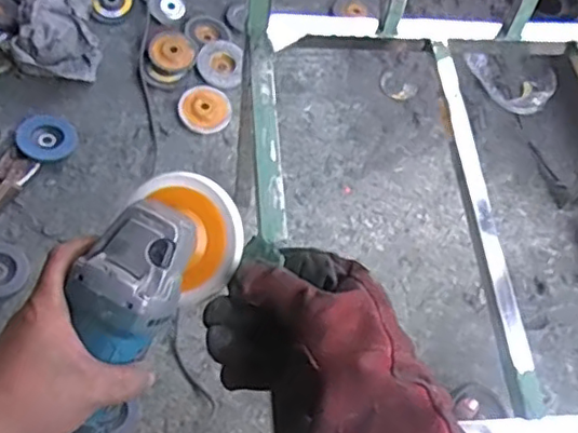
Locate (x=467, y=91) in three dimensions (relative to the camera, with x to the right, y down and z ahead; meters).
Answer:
(0.353, -0.248, 1.305)

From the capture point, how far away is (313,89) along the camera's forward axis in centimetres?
125.9

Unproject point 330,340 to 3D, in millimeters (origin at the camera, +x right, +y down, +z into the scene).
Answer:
(25, 78, 404)

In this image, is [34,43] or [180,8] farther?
[180,8]

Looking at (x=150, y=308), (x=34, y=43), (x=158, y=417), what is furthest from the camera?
(x=34, y=43)

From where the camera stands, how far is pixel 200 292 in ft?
1.552

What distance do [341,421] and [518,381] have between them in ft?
0.755

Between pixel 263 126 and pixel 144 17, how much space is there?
2.390 ft

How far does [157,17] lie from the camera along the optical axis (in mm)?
1271

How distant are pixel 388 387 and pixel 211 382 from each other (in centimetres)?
63.4

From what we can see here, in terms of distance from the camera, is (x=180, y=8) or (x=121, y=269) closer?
(x=121, y=269)

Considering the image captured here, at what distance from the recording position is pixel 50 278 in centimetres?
41.6

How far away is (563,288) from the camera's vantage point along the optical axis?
3.679 feet

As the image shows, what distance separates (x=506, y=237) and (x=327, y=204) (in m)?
0.322

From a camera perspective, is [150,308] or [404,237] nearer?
[150,308]

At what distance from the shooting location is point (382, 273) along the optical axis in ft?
3.641

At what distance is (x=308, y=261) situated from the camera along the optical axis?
46.1cm

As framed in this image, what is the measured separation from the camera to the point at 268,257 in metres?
0.473

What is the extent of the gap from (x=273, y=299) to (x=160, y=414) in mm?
584

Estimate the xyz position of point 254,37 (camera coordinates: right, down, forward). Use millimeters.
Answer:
(-37, -190, 694)

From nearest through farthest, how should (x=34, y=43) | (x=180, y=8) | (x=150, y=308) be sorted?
1. (x=150, y=308)
2. (x=34, y=43)
3. (x=180, y=8)

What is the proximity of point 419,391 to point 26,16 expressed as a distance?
103.6 centimetres

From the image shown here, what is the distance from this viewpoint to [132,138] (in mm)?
1145
